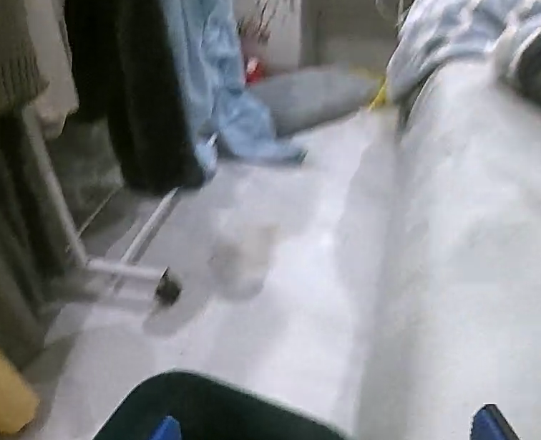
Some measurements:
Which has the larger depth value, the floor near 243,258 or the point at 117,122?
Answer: The floor near 243,258.
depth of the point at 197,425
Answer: 16 inches.
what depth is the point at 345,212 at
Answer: 40 inches.
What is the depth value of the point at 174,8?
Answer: 35 inches.
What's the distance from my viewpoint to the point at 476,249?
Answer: 11 inches.
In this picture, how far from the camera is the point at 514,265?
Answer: 10 inches.
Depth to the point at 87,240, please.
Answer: 39 inches.
